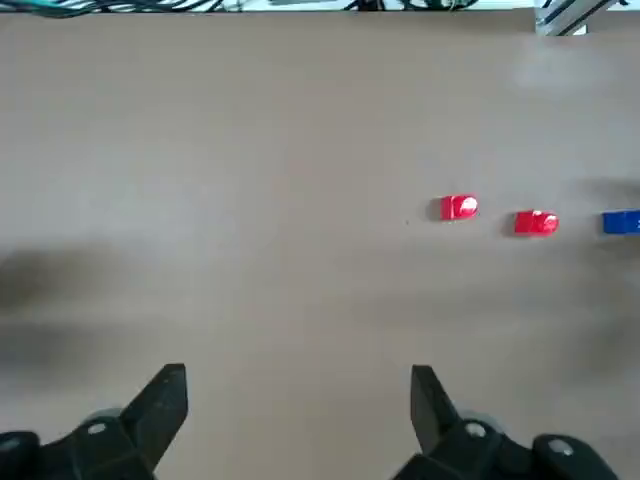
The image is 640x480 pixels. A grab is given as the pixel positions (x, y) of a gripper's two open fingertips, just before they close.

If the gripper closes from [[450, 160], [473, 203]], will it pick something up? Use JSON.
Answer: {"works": false, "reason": "slips"}

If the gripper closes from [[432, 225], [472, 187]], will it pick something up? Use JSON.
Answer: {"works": true}

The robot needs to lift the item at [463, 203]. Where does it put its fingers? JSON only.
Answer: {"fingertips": [[455, 189], [457, 227]]}

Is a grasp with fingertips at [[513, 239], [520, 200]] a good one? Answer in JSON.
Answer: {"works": false, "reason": "misses"}

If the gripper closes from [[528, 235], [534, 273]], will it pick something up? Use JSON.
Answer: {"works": false, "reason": "finger_hits_object"}

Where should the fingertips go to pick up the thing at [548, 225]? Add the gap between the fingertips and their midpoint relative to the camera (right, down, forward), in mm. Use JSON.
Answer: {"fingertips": [[533, 203], [535, 241]], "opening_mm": 55, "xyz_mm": [302, -32, 548]}

